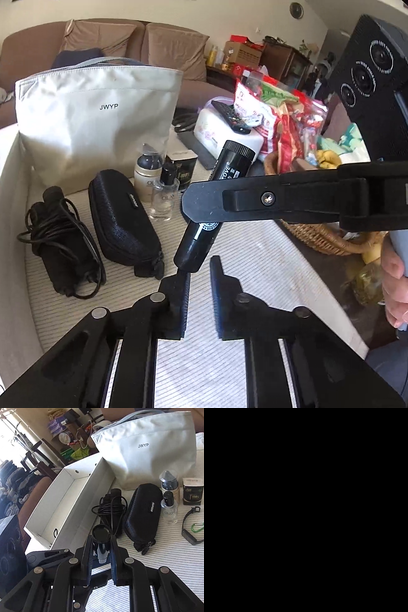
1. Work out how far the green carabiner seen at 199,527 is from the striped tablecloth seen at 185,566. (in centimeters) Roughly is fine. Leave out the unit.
10
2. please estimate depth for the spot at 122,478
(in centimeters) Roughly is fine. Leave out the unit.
36
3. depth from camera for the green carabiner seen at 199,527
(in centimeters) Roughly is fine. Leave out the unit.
20
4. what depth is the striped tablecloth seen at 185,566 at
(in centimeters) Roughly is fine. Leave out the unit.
17
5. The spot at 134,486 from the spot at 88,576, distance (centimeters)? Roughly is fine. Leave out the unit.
33
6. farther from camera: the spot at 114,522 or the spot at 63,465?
spot at 63,465
